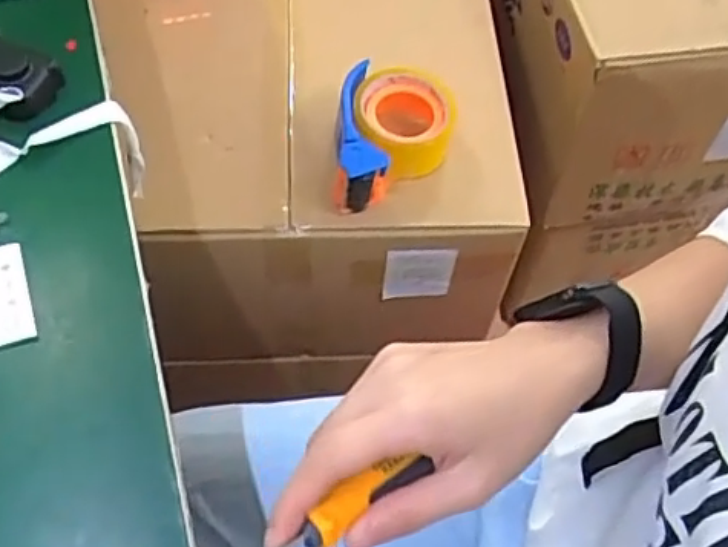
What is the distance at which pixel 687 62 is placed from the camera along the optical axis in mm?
825

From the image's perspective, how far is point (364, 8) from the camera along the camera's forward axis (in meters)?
0.879

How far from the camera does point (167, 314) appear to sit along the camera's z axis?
0.872 metres

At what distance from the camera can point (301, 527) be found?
1.179 feet

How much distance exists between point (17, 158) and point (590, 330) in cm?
36.6

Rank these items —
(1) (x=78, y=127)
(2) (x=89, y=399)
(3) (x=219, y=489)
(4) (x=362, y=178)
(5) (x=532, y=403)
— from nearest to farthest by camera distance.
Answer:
(5) (x=532, y=403) < (2) (x=89, y=399) < (1) (x=78, y=127) < (3) (x=219, y=489) < (4) (x=362, y=178)

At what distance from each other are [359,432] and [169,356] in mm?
629

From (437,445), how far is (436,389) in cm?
2.3

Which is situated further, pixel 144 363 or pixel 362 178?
pixel 362 178

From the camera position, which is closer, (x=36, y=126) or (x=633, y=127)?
(x=36, y=126)

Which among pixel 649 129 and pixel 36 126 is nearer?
pixel 36 126

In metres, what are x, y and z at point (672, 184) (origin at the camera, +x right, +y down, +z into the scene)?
(0.352, -0.102, 0.979)

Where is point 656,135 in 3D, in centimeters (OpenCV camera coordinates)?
(30.9, -14.6, 90.2)

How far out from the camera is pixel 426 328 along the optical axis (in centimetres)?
91.8

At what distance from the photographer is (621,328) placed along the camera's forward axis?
41.3cm

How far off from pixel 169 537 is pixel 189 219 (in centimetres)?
36.5

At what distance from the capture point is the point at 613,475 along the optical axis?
515mm

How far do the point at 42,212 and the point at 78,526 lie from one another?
19.7 centimetres

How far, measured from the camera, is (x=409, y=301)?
0.879 m

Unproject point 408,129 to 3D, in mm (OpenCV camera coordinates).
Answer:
(42, -136, 798)

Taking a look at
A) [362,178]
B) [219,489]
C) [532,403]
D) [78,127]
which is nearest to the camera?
[532,403]

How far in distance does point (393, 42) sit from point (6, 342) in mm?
520

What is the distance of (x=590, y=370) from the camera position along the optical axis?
39.3 cm
